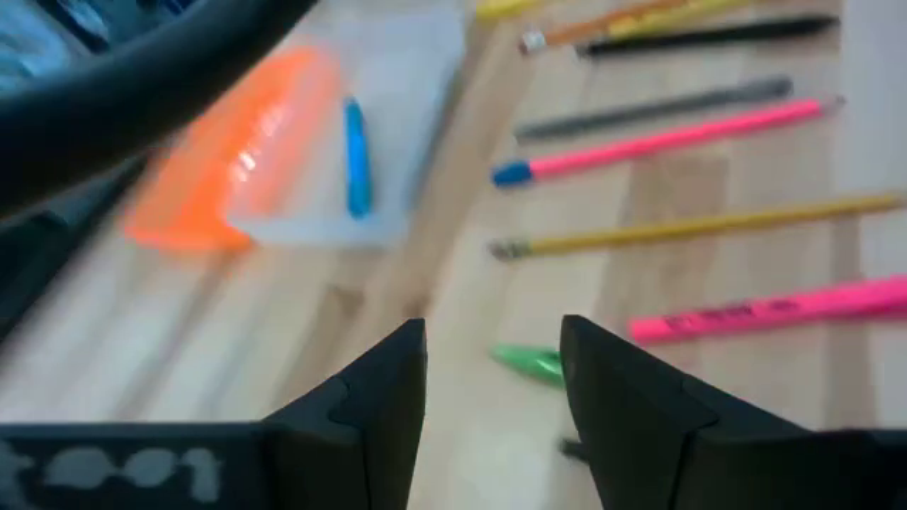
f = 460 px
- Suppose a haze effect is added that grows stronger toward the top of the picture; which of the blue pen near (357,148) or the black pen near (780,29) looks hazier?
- The black pen
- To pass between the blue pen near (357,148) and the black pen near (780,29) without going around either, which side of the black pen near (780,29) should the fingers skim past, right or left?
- Left
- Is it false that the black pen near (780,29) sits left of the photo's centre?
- Yes
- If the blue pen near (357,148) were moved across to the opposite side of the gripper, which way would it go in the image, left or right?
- Right
